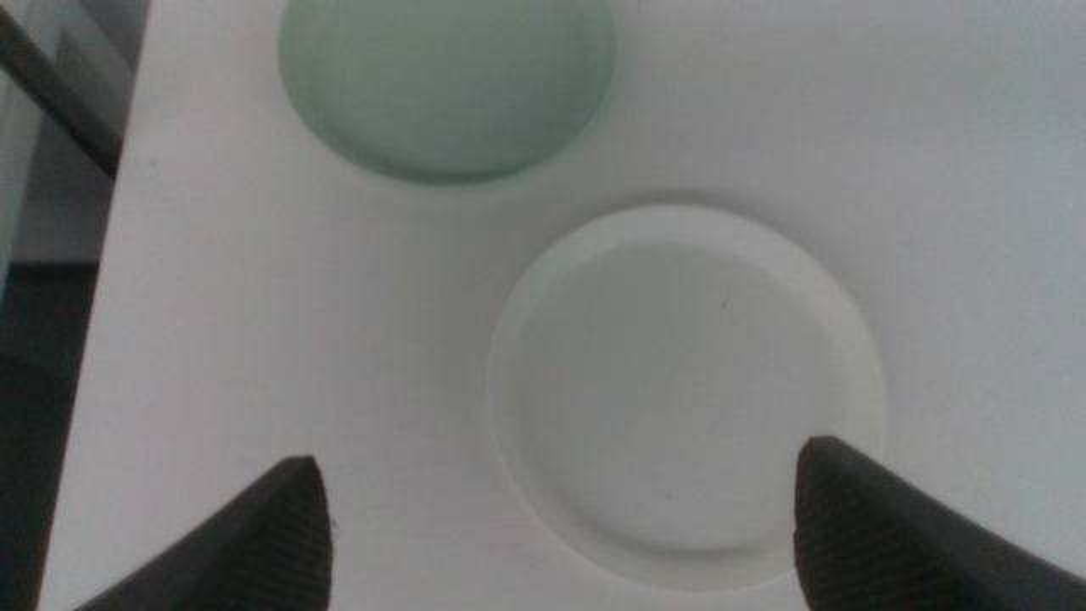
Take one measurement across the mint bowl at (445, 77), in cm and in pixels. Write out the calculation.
Real span ~ 17.8 cm
Edges: (287, 92), (604, 92)
Apparent span = 604 - 287 = 317 px
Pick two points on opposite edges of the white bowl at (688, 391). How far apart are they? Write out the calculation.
Real span ~ 19.6 cm
Edges: (567, 543), (793, 244)
Apparent span = sqrt((793 - 567)**2 + (543 - 244)**2) = 375 px
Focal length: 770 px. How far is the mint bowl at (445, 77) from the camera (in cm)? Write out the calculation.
Depth = focal length * real span / apparent span = 770 * 17.8 / 317 = 43.2 cm
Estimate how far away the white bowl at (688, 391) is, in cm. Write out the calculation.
Depth = focal length * real span / apparent span = 770 * 19.6 / 375 = 40.2 cm
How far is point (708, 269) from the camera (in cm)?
40.8
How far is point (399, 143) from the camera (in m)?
0.429
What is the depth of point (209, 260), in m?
0.407
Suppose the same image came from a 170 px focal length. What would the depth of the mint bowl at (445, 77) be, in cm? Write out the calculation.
Depth = focal length * real span / apparent span = 170 * 17.8 / 317 = 9.5 cm
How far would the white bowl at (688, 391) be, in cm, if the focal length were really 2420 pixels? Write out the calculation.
Depth = focal length * real span / apparent span = 2420 * 19.6 / 375 = 126.5 cm
